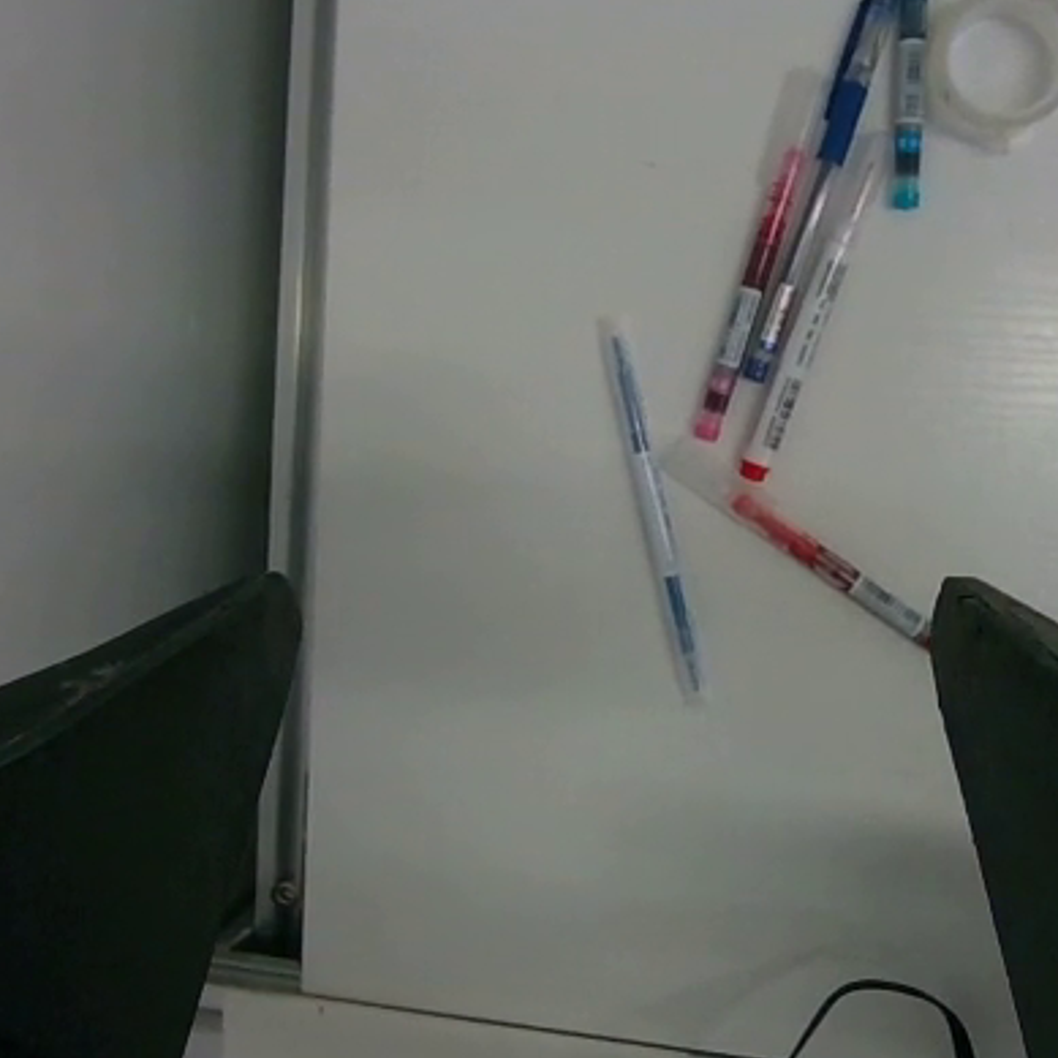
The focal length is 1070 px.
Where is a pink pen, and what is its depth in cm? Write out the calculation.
Pixel: (795, 115)
Edges: (712, 439), (810, 71)
Apparent size = √((810 − 712)² + (439 − 71)²) = 381 px
True size ≈ 14.0 cm
Distance from the camera = focal length × true size ÷ apparent size = 1070 × 14.0 ÷ 381 = 39.3 cm
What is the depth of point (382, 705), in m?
0.429
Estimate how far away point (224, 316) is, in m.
0.509
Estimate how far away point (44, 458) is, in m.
0.401
